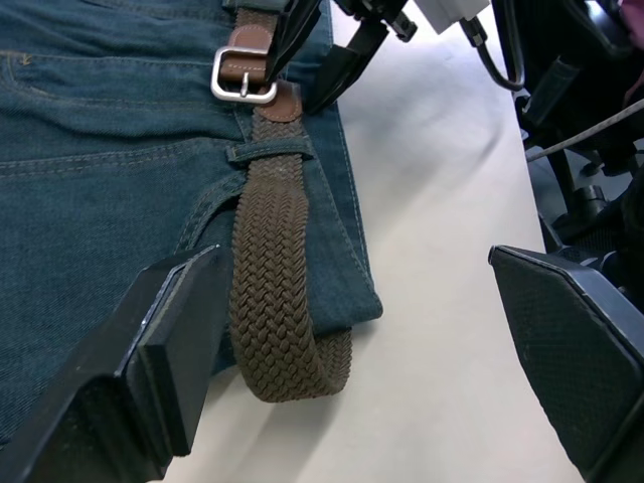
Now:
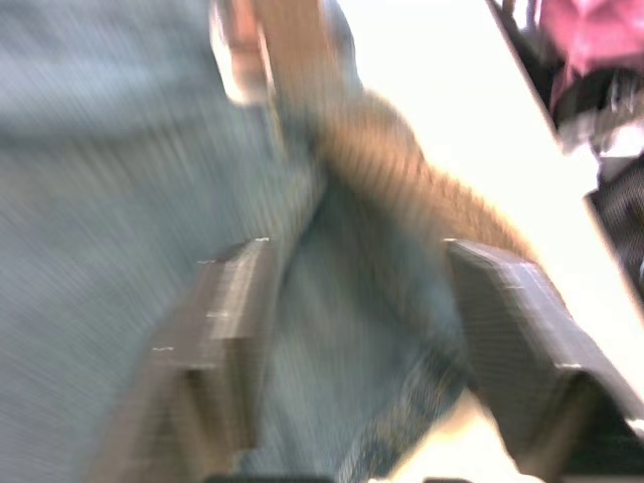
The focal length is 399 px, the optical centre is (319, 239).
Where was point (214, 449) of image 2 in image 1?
on the gripper
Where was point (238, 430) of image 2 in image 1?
on the gripper
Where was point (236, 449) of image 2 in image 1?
on the gripper
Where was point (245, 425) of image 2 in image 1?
on the gripper
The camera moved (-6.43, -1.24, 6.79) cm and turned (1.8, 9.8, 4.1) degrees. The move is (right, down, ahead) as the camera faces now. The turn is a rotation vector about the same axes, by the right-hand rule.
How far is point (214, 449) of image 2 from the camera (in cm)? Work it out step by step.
Same point in image 1: it moves with the camera, so can't triangulate
Depth by eye: about 6.3 cm
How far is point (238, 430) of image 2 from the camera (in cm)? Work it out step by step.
Same point in image 1: it moves with the camera, so can't triangulate
Depth by eye: about 6.6 cm
